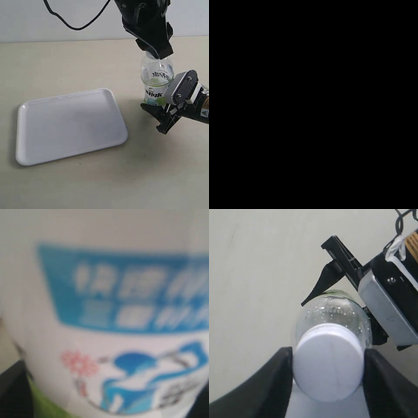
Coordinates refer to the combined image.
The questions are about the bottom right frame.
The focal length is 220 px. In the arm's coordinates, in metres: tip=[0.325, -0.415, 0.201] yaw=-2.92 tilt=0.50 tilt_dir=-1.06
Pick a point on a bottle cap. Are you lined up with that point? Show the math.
Bottle cap: pixel (328, 367)
Where the gripper would land: (351, 343)
Offset right in the image ≈ 0.001 m
Offset up in the image ≈ 0.002 m
Image right, in the arm's axes = (cos(yaw), sin(yaw)) = (cos(-2.92), sin(-2.92)) = (-0.976, -0.220)
Image up, in the arm's axes = (-sin(yaw), cos(yaw)) = (0.220, -0.976)
Move = offset right × image right + offset up × image up = 0.001 × (-0.976, -0.220) + 0.002 × (0.220, -0.976) = (-0.001, -0.002) m
New position = tip + move = (0.325, -0.415) + (-0.001, -0.002) = (0.324, -0.417) m
Length of the move = √((-0.001)² + (-0.002)²) = 0.002 m
Lined up (within 0.02 m)? 0.002 < 0.02, so yes
